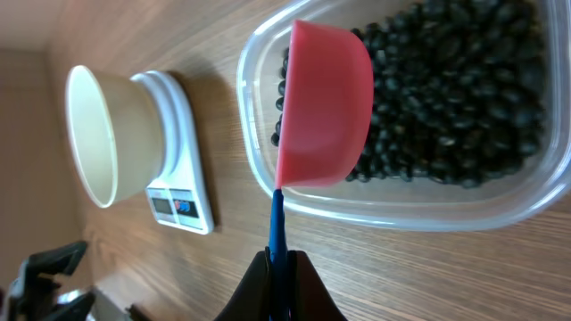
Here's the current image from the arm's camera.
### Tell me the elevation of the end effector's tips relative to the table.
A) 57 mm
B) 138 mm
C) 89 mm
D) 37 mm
B

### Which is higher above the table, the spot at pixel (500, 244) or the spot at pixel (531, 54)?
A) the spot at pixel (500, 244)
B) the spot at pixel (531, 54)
B

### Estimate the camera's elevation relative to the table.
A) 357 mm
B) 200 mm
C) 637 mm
B

